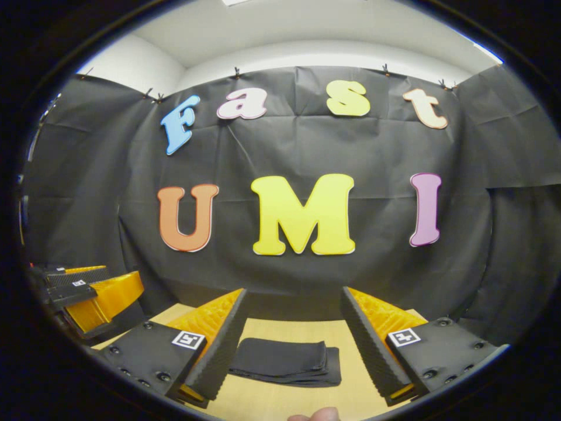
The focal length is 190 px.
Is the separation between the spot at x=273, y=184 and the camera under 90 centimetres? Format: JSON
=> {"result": true}
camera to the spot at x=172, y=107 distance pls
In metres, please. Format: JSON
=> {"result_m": 0.861}
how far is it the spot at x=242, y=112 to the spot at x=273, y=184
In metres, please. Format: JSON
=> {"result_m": 0.475}
